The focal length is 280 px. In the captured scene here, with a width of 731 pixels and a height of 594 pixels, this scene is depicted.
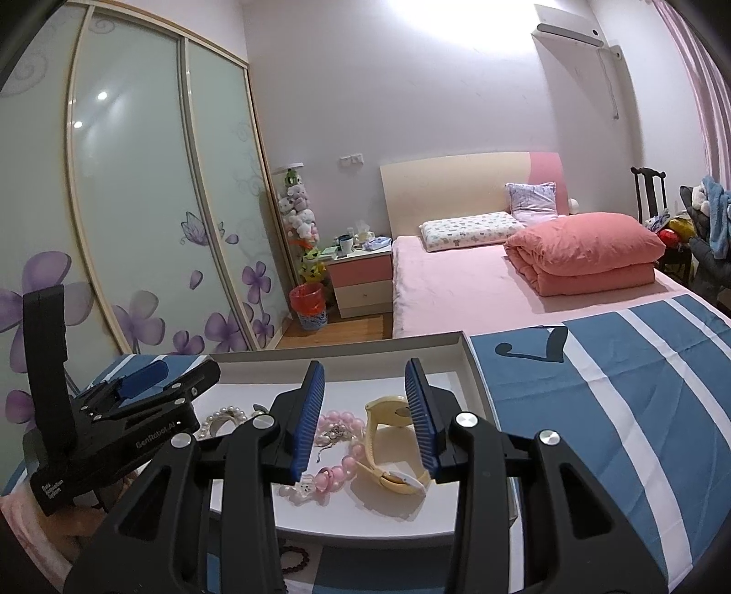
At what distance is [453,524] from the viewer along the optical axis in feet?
0.431

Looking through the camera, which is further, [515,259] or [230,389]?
[515,259]

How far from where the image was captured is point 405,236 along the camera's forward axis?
81.69 inches

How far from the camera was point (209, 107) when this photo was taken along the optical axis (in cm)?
128.4

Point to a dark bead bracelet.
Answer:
(295, 564)

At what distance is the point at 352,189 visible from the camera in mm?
2057

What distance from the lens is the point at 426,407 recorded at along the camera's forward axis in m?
0.087

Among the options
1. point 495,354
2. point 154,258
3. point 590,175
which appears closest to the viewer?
point 495,354

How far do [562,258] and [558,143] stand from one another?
5.369 feet

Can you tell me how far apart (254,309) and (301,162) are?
1.195 meters

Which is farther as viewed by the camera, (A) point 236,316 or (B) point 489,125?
(B) point 489,125

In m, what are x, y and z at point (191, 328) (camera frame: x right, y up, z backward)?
(-0.841, -0.154, -1.177)

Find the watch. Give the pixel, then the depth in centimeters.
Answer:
(389, 450), 20.5 centimeters

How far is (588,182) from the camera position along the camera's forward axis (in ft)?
5.636

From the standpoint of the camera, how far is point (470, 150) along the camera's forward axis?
182.2 centimetres

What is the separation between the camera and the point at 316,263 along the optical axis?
81.20 inches

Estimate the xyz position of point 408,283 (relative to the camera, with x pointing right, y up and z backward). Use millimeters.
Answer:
(206, 64, -1327)

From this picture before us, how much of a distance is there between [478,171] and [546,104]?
96.1 cm

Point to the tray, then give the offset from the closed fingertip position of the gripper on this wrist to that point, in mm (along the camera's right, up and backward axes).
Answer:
(475, 379), offset (97, -38, -100)

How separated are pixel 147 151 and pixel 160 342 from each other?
0.887m
